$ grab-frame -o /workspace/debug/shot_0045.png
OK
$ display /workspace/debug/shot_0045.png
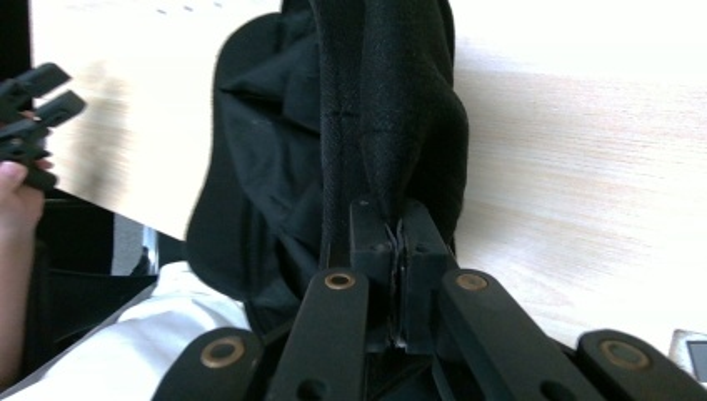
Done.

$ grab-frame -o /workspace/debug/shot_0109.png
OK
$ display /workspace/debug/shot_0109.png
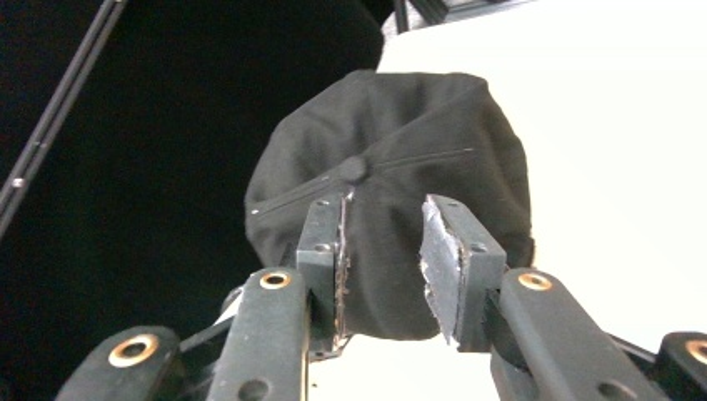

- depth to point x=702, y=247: 0.28 meters
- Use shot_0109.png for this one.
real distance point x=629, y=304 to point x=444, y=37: 0.46 meters
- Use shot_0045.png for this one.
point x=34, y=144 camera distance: 0.36 meters
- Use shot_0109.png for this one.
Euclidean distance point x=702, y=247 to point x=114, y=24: 1.19 meters
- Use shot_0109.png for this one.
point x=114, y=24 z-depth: 0.91 meters
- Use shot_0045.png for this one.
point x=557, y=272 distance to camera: 0.22 meters
